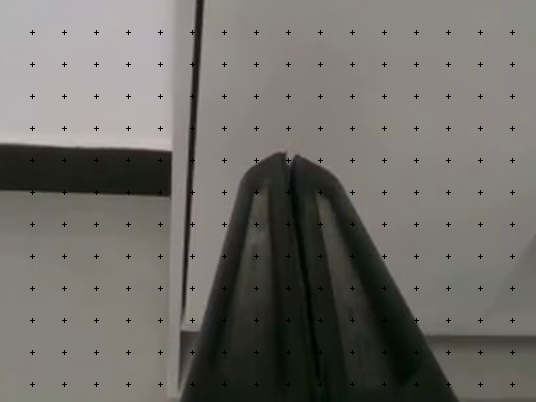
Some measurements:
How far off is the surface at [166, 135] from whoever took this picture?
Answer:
about 66.8 centimetres
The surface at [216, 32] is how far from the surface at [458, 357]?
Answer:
about 46.9 centimetres
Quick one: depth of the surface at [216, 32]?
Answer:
about 30.5 centimetres
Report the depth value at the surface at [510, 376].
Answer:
about 66.0 centimetres
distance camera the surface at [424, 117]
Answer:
about 35.8 centimetres
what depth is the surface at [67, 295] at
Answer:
about 63.9 centimetres
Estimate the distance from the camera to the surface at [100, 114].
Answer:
about 64.8 centimetres
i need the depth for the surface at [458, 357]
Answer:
about 65.8 centimetres
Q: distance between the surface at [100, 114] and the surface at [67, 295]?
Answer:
about 17.8 centimetres
